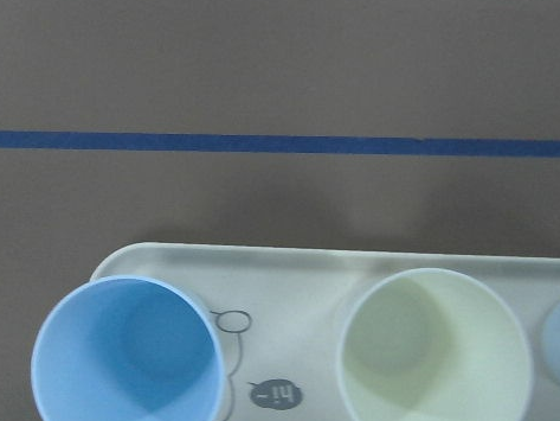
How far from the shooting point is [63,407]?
0.743ft

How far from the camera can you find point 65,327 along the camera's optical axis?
23.7cm

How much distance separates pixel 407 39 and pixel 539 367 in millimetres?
194

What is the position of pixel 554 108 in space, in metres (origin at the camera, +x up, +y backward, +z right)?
(0.058, -0.319, 0.155)

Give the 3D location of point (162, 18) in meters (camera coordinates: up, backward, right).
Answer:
(0.112, -0.315, -0.068)

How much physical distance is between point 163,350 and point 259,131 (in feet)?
0.433

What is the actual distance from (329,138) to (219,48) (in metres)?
0.082

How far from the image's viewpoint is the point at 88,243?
0.305 m

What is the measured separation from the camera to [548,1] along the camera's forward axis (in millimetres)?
322

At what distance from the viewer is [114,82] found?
1.022 ft

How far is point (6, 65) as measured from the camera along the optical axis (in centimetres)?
31.0

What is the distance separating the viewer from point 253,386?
300 millimetres

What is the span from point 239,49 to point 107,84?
0.079m

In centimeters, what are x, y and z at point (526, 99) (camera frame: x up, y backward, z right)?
(6.3, -31.8, 13.9)

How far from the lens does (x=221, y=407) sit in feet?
0.984

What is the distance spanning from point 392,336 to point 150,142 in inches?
6.74

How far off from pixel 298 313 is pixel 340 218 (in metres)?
0.057

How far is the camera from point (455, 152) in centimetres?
31.5
